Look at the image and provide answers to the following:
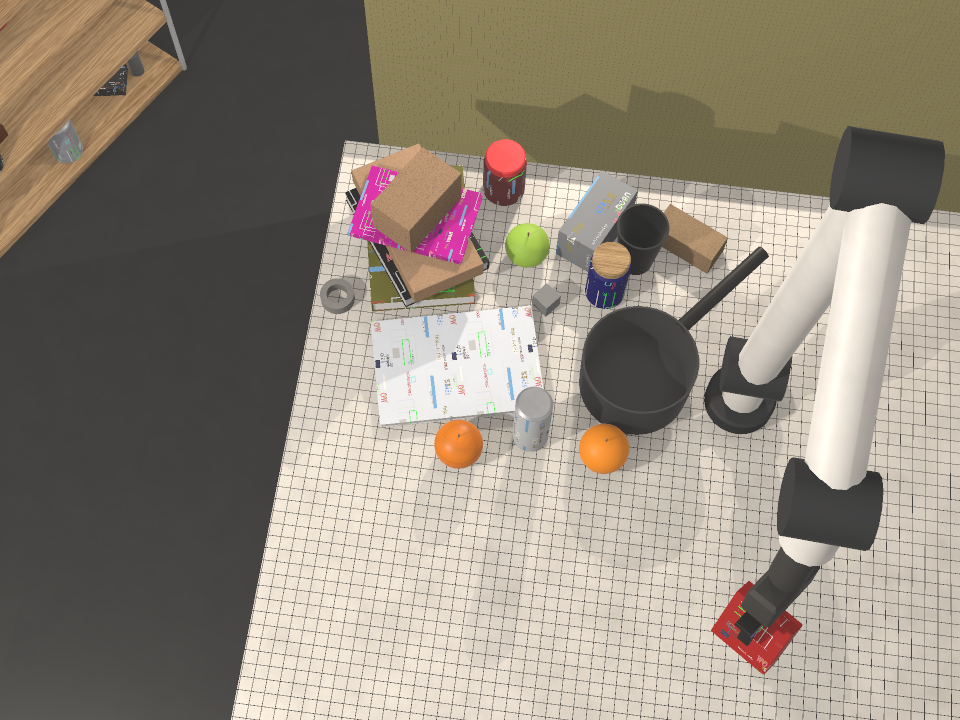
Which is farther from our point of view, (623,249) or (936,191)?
(623,249)

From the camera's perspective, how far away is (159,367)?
2833 millimetres

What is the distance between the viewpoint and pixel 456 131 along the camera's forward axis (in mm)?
2663

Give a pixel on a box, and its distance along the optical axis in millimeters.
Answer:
(763, 639), 1544 millimeters

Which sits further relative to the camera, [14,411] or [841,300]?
[14,411]

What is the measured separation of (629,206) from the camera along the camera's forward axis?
81.74 inches

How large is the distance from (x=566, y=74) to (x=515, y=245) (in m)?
0.484

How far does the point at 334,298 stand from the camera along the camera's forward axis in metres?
2.131

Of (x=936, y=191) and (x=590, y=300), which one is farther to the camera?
(x=590, y=300)

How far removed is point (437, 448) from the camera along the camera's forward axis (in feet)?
6.518

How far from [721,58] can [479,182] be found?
489 mm

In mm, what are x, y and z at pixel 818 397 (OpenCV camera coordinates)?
(328, 36, 1332)

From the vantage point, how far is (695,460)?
2033mm

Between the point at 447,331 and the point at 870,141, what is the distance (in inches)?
37.17

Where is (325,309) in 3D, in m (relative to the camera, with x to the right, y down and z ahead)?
(-0.239, -0.078, 2.123)

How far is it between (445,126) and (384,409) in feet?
2.639

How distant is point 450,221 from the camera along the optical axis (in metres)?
2.076

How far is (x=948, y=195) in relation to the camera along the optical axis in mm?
2644
